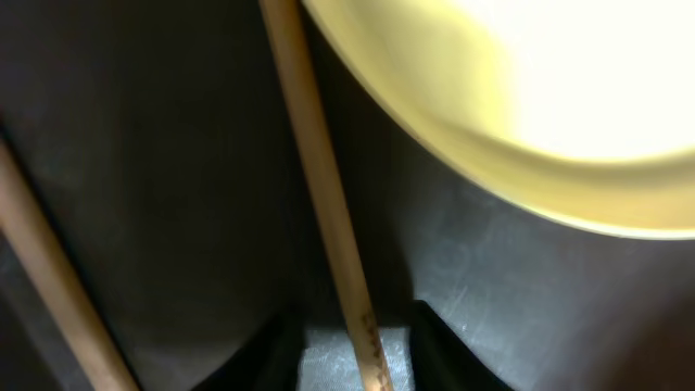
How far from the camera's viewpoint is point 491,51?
84 millimetres

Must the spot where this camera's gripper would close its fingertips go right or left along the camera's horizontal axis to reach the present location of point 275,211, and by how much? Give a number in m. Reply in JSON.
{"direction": "left", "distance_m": 0.018}

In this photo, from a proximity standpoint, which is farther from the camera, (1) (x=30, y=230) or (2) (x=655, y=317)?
(2) (x=655, y=317)

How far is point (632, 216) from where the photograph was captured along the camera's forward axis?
91mm

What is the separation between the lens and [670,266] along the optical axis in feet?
0.334

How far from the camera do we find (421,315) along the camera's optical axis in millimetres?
83

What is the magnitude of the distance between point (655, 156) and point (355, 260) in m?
0.083

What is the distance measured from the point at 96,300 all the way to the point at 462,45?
0.112 m

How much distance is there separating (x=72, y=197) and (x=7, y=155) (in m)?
0.016

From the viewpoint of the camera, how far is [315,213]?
90mm

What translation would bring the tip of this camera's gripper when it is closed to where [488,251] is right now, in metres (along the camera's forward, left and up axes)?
(0.001, -0.039, 0.019)

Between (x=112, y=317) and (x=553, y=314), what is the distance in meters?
0.122

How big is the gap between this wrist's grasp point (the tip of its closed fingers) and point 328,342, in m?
0.009

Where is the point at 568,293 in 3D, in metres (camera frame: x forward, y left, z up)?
(0.101, -0.063, -0.028)

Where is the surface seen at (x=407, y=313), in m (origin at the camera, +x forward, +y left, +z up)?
(0.098, -0.016, -0.033)

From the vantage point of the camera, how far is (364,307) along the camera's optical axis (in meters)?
0.092

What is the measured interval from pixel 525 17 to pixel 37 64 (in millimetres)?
113

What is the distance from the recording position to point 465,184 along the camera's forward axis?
0.092m

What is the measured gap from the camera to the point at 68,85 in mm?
81

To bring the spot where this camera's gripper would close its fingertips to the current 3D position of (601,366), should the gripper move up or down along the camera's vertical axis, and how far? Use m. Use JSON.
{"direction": "down", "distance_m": 0.018}

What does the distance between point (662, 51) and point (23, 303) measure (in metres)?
0.173

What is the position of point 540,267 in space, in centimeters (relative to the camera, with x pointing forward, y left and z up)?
(9.9, -5.3, -2.0)

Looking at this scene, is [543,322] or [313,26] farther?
[543,322]

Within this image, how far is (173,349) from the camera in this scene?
9.5cm
